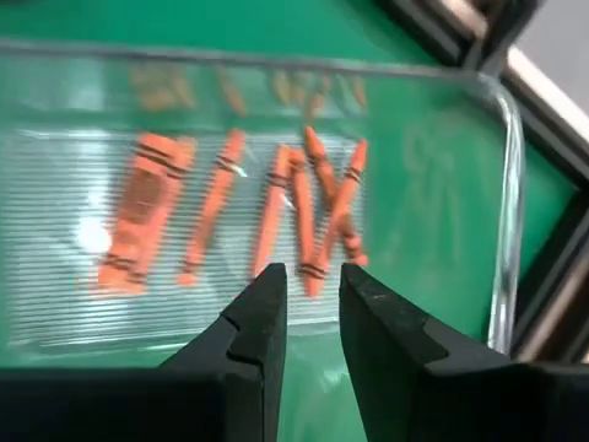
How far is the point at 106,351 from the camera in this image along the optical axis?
226 mm

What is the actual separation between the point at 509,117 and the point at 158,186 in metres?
0.226

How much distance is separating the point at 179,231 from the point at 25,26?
5.08 inches

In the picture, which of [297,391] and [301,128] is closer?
[301,128]

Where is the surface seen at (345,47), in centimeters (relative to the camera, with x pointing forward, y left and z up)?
(23.7, -3.0, 10.3)

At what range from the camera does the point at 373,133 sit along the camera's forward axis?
0.818 ft

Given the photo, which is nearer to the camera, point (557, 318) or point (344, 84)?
point (344, 84)

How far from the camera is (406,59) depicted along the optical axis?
24.7 cm

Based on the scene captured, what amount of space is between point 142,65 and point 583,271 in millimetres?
325

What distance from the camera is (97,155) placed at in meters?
0.210

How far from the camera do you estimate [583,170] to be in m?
0.278

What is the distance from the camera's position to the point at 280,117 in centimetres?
23.3

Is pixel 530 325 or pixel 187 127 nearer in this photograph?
pixel 187 127

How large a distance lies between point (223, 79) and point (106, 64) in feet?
0.203

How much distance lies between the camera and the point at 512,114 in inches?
10.41

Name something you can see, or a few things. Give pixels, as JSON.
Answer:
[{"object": "clear tray", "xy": [506, 184]}]

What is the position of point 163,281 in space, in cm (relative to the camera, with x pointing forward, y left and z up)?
(22.5, 7.4, -3.4)

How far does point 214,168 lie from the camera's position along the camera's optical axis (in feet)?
0.728
